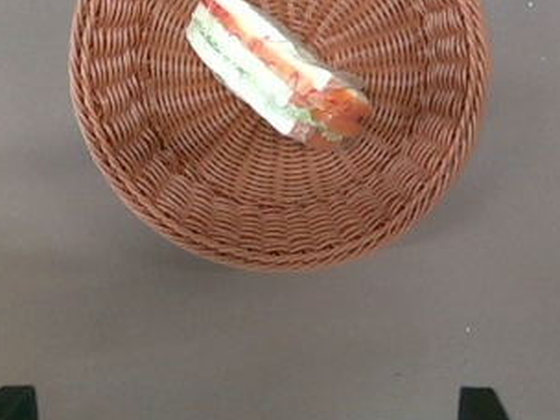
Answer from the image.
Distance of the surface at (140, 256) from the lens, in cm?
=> 60.4
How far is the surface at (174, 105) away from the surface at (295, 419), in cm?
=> 30.0
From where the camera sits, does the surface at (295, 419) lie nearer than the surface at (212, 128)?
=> No.
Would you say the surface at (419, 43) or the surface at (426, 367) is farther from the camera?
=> surface at (426, 367)
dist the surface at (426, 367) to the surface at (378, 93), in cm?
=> 24.9
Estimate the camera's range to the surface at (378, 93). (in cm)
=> 54.2
